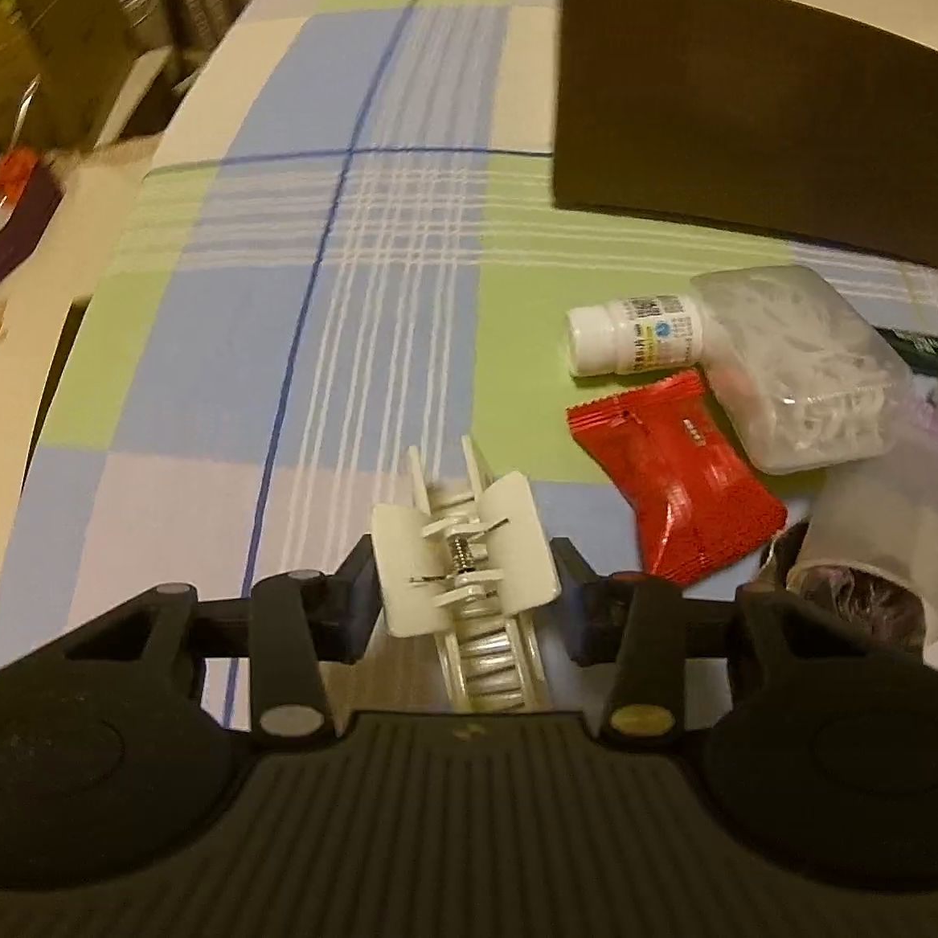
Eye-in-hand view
Suppose the wrist-camera picture is spun 180 degrees. Of the red packet @ (701,508) or the white pill bottle @ (642,333), which ends up closer to the image's top?

the red packet

If y coordinates were measured upward from the bottom edge of the photo, which of the white pill bottle @ (642,333) or the red packet @ (701,508) would have the larger y?

the white pill bottle

Which vertical edge of the frame is not the closest one to the red packet @ (701,508), left or right?

left

